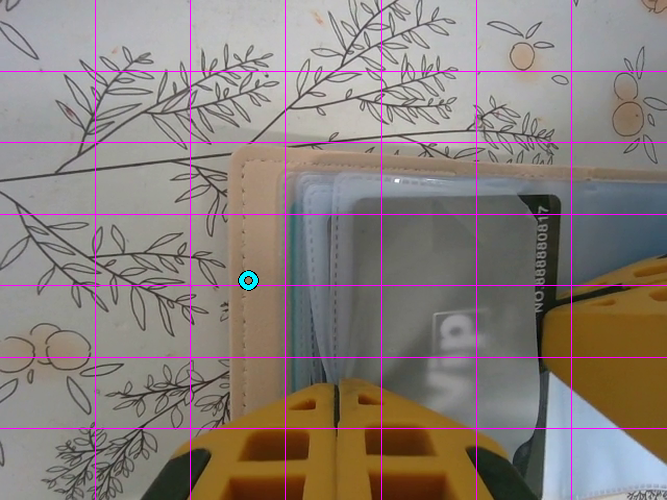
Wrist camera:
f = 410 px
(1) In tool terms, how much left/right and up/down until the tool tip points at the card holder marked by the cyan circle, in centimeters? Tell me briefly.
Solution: I'd say 2.1 cm left and 2.4 cm up.
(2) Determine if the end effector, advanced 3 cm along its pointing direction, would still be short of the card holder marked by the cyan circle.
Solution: no
